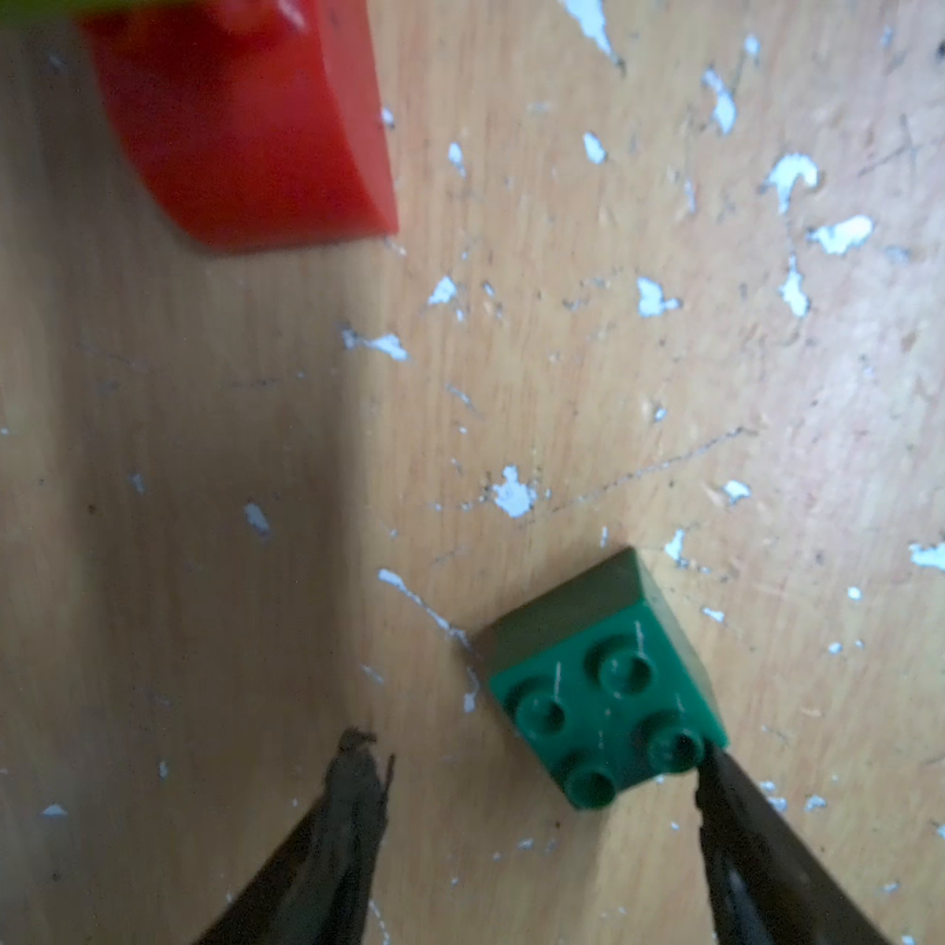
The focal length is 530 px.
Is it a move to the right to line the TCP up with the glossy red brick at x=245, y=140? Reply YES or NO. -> NO
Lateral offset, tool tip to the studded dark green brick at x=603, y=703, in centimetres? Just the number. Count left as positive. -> -1.3
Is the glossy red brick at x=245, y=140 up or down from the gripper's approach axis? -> up
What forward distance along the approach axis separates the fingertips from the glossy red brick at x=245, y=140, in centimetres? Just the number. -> 1.8
